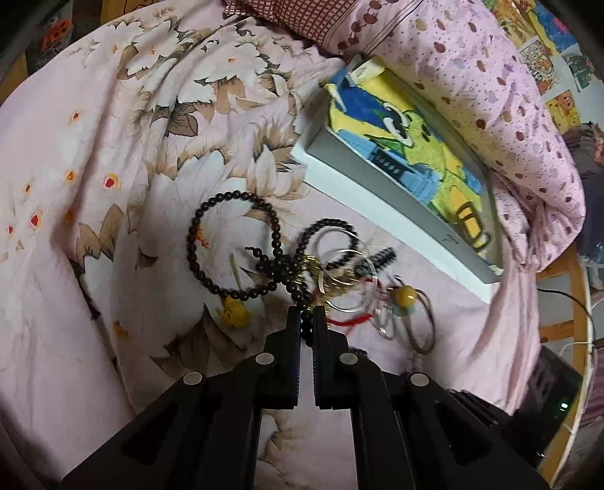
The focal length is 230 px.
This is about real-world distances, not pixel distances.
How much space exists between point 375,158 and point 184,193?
16.8 cm

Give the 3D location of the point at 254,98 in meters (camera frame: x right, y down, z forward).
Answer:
(-0.045, -0.146, 0.178)

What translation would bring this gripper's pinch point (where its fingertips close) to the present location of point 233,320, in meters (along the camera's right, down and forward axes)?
(-0.039, 0.003, -0.007)

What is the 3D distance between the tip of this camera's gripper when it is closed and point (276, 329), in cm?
1.9

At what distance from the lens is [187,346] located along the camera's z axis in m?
0.11

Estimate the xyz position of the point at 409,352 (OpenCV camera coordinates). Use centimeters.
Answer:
(9.4, 8.7, 17.6)

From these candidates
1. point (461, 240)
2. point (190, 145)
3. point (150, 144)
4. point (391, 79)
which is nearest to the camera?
point (150, 144)

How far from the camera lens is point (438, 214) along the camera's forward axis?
256 millimetres

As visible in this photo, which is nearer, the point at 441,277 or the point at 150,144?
the point at 150,144

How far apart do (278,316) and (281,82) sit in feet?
0.75

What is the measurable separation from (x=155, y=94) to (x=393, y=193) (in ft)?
0.73

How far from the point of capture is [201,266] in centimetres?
12.5

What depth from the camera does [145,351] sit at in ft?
0.30

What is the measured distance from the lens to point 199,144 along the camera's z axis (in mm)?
139

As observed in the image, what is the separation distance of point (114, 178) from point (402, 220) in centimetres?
24.9

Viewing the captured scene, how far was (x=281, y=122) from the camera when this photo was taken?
0.17 meters

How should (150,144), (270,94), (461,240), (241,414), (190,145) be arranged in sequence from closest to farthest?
(241,414) < (150,144) < (190,145) < (270,94) < (461,240)

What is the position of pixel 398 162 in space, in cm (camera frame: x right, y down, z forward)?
(8.7, -8.4, 18.8)

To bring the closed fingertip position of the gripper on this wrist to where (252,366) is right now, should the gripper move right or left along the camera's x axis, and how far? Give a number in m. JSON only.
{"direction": "left", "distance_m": 0.017}

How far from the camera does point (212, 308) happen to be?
4.78 inches

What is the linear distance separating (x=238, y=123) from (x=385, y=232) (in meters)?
0.16

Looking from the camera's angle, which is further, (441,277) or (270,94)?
(441,277)

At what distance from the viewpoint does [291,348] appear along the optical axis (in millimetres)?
85

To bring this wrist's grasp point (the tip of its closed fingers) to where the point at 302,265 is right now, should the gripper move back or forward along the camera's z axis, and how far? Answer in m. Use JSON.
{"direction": "forward", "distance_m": 0.021}

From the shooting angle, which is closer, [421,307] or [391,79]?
[421,307]

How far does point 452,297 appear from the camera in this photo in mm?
228

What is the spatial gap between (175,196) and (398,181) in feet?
0.59
